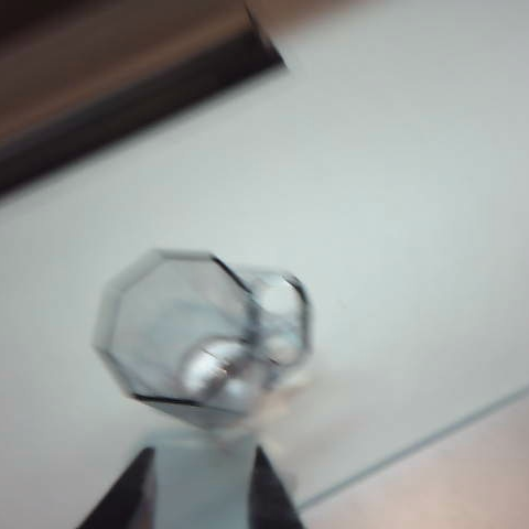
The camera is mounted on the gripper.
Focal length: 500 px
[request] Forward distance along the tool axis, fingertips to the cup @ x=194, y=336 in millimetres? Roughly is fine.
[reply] 221 mm.
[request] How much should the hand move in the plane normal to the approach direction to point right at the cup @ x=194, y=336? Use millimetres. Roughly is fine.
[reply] Left 34 mm, then down 137 mm.
